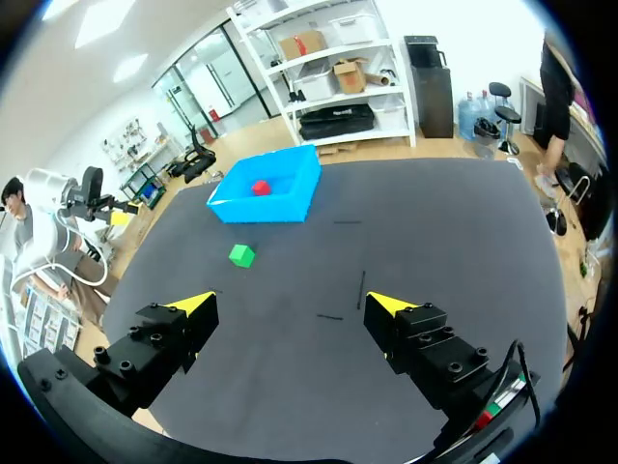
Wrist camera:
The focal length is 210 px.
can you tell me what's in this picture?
a wide-angle view over a dark table with a blue bin holding a red cube, a green cube outside it, black and yellow gripper fingers in front, and a bright room with shelves and people behind.

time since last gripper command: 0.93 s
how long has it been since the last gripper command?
0.93 s

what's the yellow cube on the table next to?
the cube on the table is green, not yellow

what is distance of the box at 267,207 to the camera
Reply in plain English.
The camera's distance to the box at 267,207 comes out to 14.8 inches.

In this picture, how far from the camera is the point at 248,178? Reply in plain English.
Measured from the camera, the point at 248,178 is 21.4 inches away.

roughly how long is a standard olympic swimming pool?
it's 50 metres long.

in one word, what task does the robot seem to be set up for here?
tidying

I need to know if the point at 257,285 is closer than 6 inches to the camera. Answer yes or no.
No.

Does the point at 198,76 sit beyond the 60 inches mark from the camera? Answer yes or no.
Yes.

